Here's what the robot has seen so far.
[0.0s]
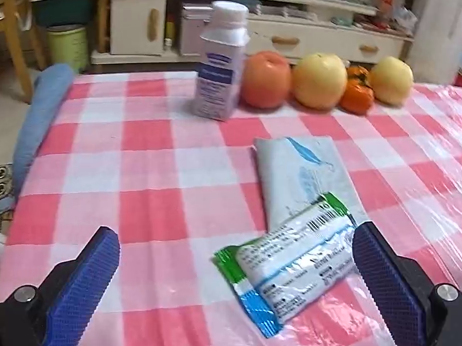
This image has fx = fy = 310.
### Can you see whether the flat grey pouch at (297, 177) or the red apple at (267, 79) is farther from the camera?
The red apple.

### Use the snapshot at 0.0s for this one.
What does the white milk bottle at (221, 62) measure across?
About 4.7cm.

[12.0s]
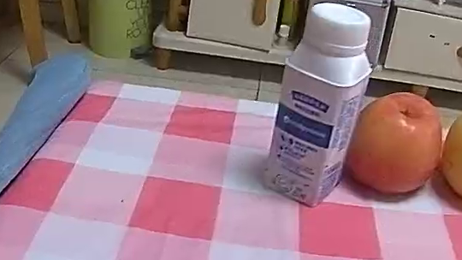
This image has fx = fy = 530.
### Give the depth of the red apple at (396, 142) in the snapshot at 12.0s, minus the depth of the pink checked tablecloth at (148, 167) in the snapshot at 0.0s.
7.9cm.

